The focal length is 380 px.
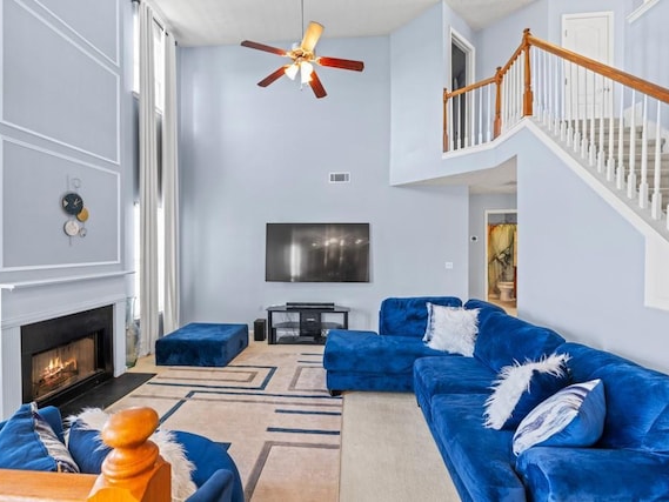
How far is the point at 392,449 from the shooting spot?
261 cm

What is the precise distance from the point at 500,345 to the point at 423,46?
4307 mm

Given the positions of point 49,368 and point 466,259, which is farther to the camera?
point 466,259

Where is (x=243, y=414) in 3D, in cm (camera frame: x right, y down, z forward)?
(-75, 135, 313)

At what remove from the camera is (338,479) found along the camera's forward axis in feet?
7.47

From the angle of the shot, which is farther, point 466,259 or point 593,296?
point 466,259

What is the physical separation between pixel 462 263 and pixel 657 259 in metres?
3.63

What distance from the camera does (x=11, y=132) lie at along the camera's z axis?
104 inches

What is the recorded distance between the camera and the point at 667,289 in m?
2.11

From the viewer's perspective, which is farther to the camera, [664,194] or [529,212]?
[529,212]

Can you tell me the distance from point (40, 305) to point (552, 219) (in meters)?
4.15

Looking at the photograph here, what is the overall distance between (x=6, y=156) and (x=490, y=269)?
900 cm

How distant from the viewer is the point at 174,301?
542 cm

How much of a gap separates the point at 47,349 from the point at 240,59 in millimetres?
4759

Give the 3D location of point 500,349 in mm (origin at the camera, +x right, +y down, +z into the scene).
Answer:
(1199, 717, 2821)

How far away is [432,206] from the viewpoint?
5799 millimetres

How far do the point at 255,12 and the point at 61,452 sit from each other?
5.50 m

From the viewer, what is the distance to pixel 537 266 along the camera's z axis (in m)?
3.42

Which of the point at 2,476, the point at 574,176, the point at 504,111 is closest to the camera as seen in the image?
the point at 2,476

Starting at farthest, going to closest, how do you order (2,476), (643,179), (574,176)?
1. (574,176)
2. (643,179)
3. (2,476)

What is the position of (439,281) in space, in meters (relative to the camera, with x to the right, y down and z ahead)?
(1.57, 0.46, 5.81)

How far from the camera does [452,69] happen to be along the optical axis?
5.70 m

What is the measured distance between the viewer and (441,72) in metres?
5.14
